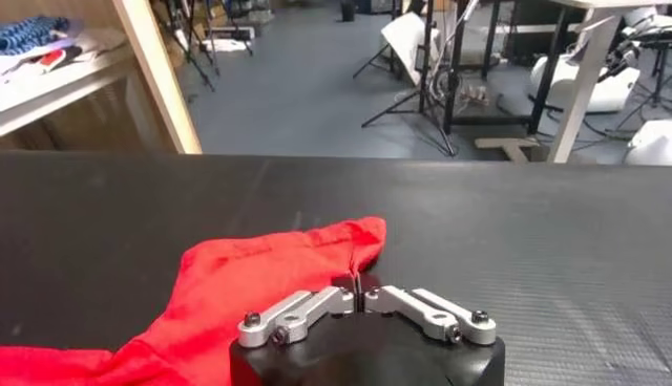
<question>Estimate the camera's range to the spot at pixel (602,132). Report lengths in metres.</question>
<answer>1.90 m</answer>
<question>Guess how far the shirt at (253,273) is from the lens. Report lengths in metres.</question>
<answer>0.24 m</answer>
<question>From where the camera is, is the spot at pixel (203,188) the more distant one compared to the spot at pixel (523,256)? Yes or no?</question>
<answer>Yes</answer>
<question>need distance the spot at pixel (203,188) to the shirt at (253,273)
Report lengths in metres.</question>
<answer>0.12 m</answer>
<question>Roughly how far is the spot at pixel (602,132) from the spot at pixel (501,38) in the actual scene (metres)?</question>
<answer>1.72 m</answer>
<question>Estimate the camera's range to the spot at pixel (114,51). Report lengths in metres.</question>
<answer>0.84 m</answer>
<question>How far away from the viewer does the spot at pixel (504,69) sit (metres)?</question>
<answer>2.89 m</answer>
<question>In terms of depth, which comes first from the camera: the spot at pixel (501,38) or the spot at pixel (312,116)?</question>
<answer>The spot at pixel (312,116)</answer>
